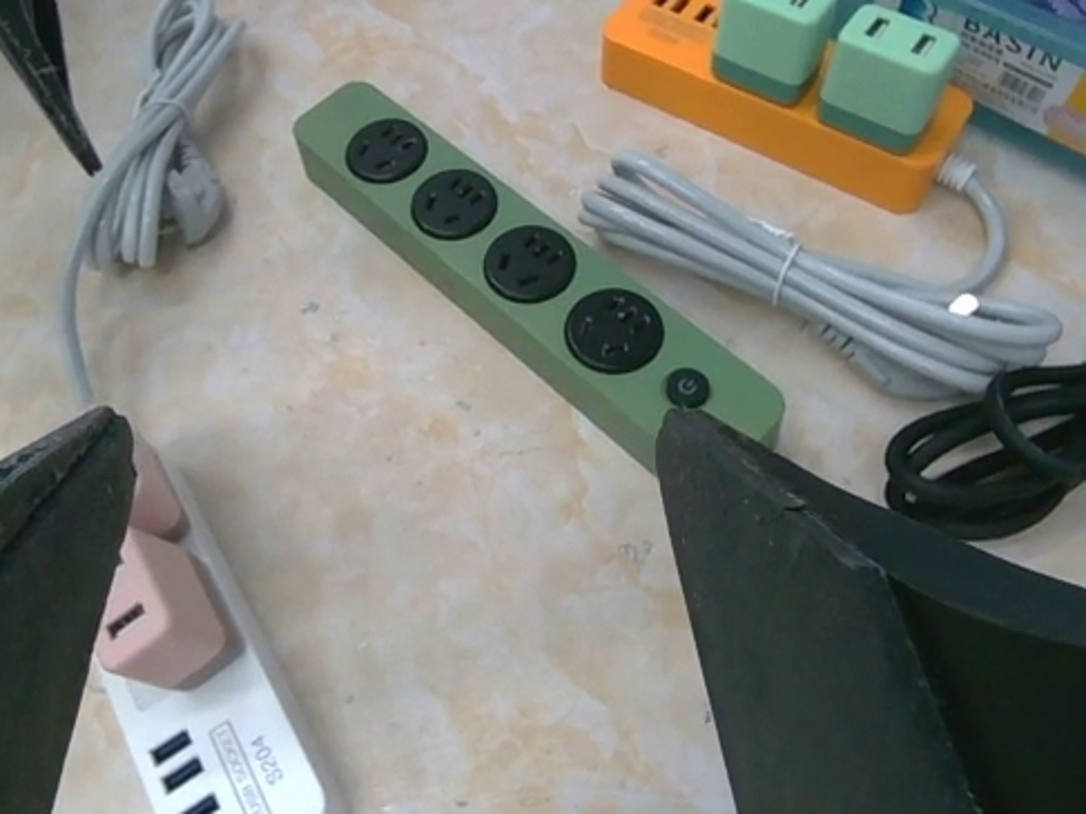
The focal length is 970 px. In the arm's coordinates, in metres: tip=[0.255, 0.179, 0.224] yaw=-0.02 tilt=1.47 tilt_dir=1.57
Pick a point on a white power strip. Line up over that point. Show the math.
White power strip: pixel (219, 739)
Where the gripper would land: (484, 717)
Error right in the picture ≈ -0.082 m
Error up in the picture ≈ -0.010 m
Picture right, in the arm's axes = (cos(yaw), sin(yaw)) = (cos(-0.02), sin(-0.02)) = (1.000, -0.020)
Picture up, in the arm's axes = (-sin(yaw), cos(yaw)) = (0.020, 1.000)
Move = error right · picture right + error up · picture up = -0.082 · (1.000, -0.020) + (-0.010) · (0.020, 1.000) = (-0.082, -0.008) m
Goal = tip + move = (0.255, 0.179) + (-0.082, -0.008) = (0.173, 0.171) m
Length of the move = √((-0.082)² + (-0.008)²) = 0.082 m
Lined up before the move (within 0.02 m)? 0.082 ≥ 0.02, so no
